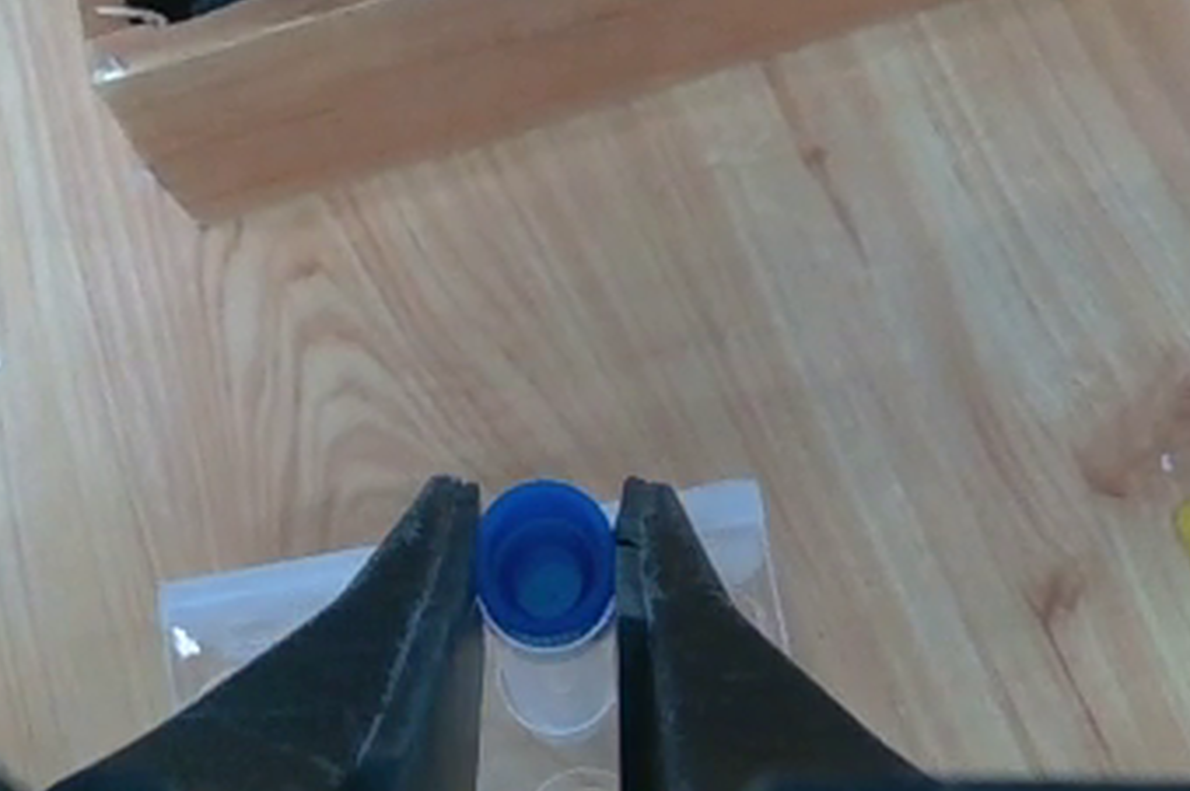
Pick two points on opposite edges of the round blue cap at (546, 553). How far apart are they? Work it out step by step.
Actual size ~ 1.4 cm
Edge pixels: (546, 484), (546, 649)
Size in the image = 649 - 484 = 165 px
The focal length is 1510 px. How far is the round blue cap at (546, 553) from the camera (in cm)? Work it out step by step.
Depth = focal length * actual size / size in the image = 1510 * 1.4 / 165 = 12.8 cm
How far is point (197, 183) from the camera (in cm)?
22.3
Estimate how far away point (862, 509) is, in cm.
22.0
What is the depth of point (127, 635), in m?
0.217
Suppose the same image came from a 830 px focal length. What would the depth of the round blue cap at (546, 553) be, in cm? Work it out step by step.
Depth = focal length * actual size / size in the image = 830 * 1.4 / 165 = 7.0 cm
